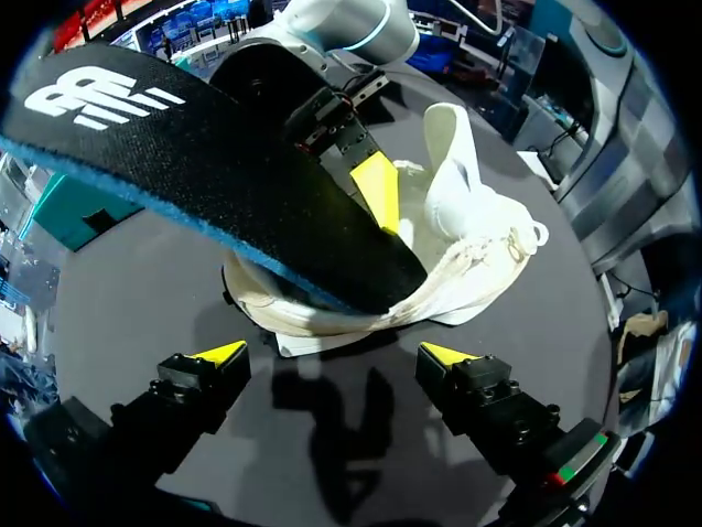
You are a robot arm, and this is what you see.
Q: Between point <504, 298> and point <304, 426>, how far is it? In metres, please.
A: 0.232 metres.
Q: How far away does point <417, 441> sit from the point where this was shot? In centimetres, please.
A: 15.3 centimetres.
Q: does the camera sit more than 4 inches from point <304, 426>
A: Yes.
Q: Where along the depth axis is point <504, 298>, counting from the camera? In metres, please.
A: 0.212 metres.
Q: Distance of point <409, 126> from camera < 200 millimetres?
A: No.
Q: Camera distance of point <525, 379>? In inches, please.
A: 6.8 inches.
